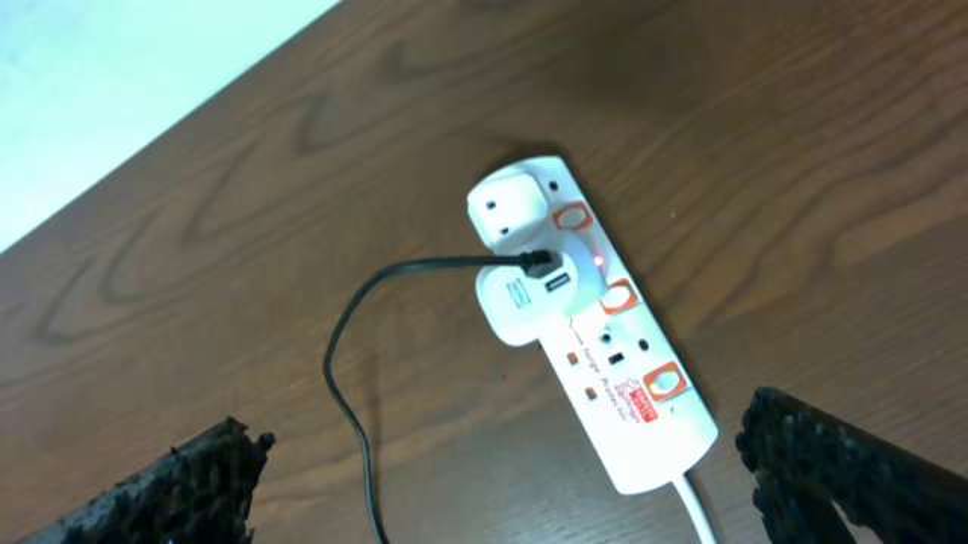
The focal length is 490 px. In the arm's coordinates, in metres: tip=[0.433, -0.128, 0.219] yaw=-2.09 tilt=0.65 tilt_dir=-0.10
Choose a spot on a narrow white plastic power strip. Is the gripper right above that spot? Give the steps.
Narrow white plastic power strip: at (577, 309)
Where the gripper would land: (584, 383)
Gap right in the picture ≈ 0.000 m
Gap up in the picture ≈ 0.041 m
Picture right, in the arm's axes = (cos(yaw), sin(yaw)) = (cos(-2.09), sin(-2.09)) = (-0.496, -0.868)
Picture up, in the arm's axes = (-sin(yaw), cos(yaw)) = (0.868, -0.496)
Move = gap right × picture right + gap up × picture up = 0.000 × (-0.496, -0.868) + 0.041 × (0.868, -0.496) = (0.036, -0.020) m
Target = tip + move = (0.433, -0.128) + (0.036, -0.020) = (0.469, -0.148) m
Length of the move = √(0.036² + (-0.020)²) = 0.041 m
Lined up (within 0.02 m)? 0.041 ≥ 0.02, so no
